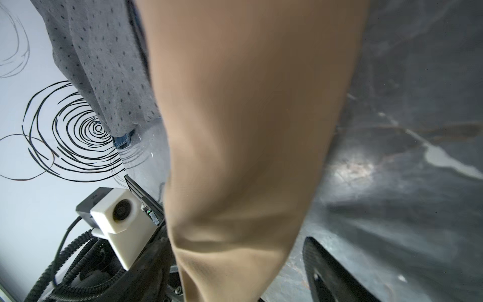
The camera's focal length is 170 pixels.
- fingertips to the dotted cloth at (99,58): 292 mm
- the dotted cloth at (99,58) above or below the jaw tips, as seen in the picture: above
